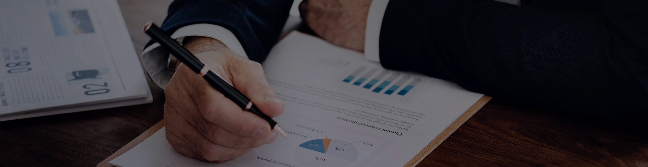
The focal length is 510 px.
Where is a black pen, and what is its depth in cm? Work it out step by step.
Pixel: (207, 73)
Endpoints: (145, 25), (285, 135)
Span in pixels = sqrt((285 - 145)**2 + (135 - 25)**2) = 178 px
Physical span ~ 11.9 cm
Distance from the camera = focal length * physical span / span in pixels = 510 * 11.9 / 178 = 34.1 cm
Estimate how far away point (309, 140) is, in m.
0.415
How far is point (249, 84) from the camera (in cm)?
37.4
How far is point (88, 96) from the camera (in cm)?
47.4
